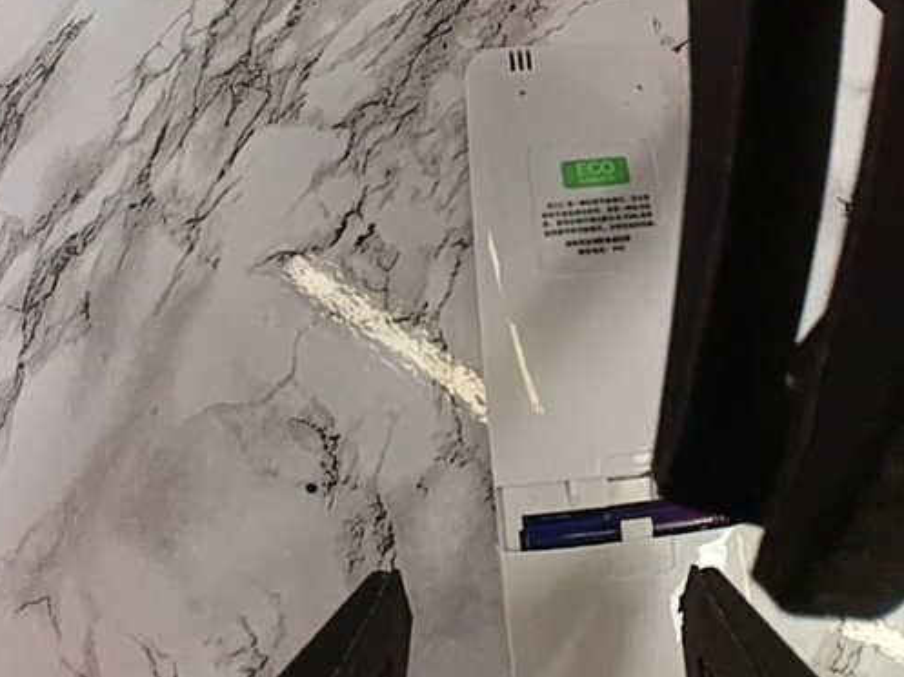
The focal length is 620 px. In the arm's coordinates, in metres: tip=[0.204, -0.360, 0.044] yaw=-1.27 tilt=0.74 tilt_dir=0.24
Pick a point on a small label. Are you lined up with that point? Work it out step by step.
Small label: at (602, 170)
Going straight down, the gripper lands at: (540, 581)
Gap right in the picture ≈ 0.015 m
Gap up in the picture ≈ 0.086 m
Picture right, in the arm's axes = (cos(yaw), sin(yaw)) = (cos(-1.27), sin(-1.27)) = (0.296, -0.955)
Picture up, in the arm's axes = (-sin(yaw), cos(yaw)) = (0.955, 0.296)
Move = gap right × picture right + gap up × picture up = 0.015 × (0.296, -0.955) + 0.086 × (0.955, 0.296) = (0.087, 0.011) m
Goal = tip + move = (0.204, -0.360) + (0.087, 0.011) = (0.291, -0.349) m
Distance to move = √(0.087² + 0.011²) = 0.088 m
Lined up (within 0.02 m)? 0.088 ≥ 0.02, so no
